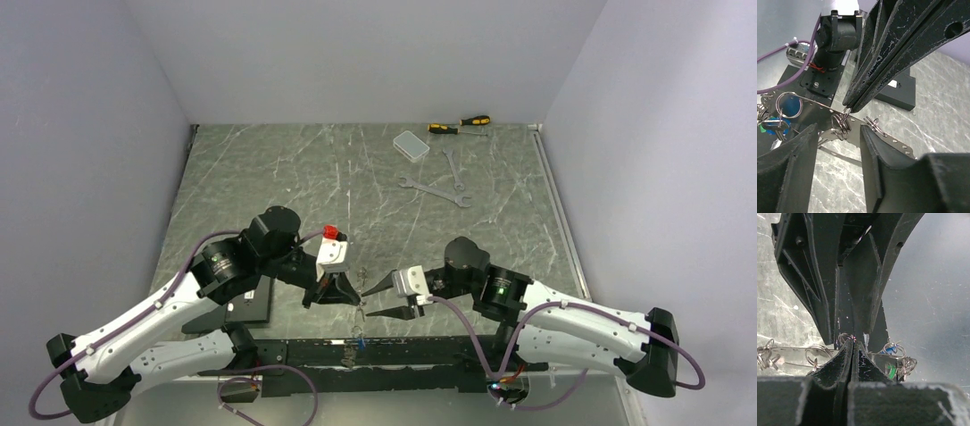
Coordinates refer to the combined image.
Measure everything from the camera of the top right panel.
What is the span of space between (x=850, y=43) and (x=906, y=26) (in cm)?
29.4

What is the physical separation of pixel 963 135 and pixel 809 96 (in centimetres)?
41.9

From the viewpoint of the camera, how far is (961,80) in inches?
26.30

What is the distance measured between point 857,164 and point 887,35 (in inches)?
12.46

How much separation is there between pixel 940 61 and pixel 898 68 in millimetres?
625

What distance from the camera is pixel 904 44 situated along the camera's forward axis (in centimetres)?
11.5

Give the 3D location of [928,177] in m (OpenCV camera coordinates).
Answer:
(0.011, 0.013, 0.036)

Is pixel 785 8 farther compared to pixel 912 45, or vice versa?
pixel 785 8

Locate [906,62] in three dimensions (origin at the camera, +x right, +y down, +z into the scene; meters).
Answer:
(0.026, -0.027, 0.119)

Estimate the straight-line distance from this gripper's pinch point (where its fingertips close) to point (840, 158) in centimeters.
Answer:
24.8

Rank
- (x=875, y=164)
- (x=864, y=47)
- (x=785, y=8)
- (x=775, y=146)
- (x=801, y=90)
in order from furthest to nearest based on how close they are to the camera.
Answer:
1. (x=785, y=8)
2. (x=801, y=90)
3. (x=775, y=146)
4. (x=864, y=47)
5. (x=875, y=164)

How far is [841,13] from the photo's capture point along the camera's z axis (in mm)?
349

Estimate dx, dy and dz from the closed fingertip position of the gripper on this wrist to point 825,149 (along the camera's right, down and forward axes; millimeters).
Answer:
(-58, 66, 228)

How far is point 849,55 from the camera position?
1.766 ft

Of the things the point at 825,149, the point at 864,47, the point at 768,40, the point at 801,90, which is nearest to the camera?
the point at 864,47

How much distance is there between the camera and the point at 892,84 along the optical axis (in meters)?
0.503

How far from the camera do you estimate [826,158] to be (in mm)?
370

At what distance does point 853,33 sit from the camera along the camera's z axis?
37.6 centimetres

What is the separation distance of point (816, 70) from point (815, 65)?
0.041 feet

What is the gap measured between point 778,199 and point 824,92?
1.255ft

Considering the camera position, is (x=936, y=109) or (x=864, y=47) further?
(x=936, y=109)

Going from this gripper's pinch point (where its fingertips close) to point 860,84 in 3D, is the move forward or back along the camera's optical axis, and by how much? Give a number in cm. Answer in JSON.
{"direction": "back", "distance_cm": 2.0}

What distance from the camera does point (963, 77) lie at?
0.681 meters

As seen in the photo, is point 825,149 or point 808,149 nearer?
point 808,149

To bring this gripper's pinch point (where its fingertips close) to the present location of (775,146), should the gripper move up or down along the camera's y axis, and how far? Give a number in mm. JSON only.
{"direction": "down", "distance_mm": 56}

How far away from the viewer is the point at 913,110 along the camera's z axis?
1.698ft

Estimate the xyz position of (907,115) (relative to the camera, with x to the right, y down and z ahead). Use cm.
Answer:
(11.1, 2.3, 50.1)
